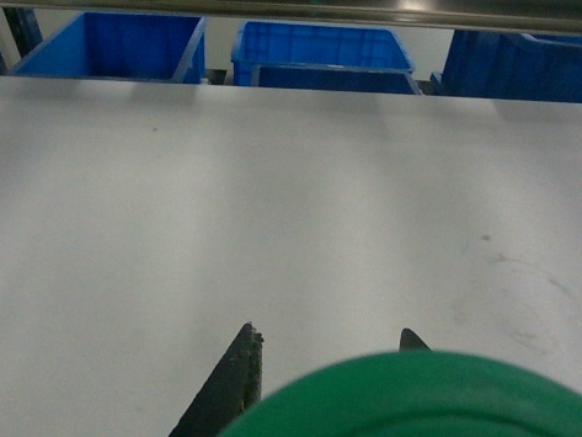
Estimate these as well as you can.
Which of these is closer to the viewer: point (367, 382) or point (76, 344)?
[A] point (76, 344)
[B] point (367, 382)
[B] point (367, 382)

Tell me by how much point (538, 203) is farther from the camera than point (59, 318).
[A] 15.5 cm
[B] 9.3 cm
[B] 9.3 cm

Farther one, point (134, 106) or point (3, 280)?
[A] point (134, 106)
[B] point (3, 280)
[A] point (134, 106)

